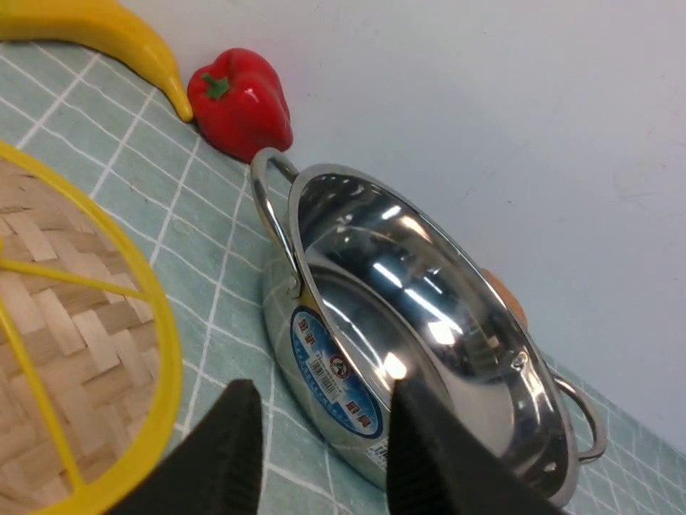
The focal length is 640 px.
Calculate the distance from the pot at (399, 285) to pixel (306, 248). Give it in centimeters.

10.2 cm

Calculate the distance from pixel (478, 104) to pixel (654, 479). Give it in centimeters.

50.3 cm

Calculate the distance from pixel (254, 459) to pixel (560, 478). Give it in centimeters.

38.1 cm

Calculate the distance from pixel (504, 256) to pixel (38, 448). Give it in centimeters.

51.7 cm

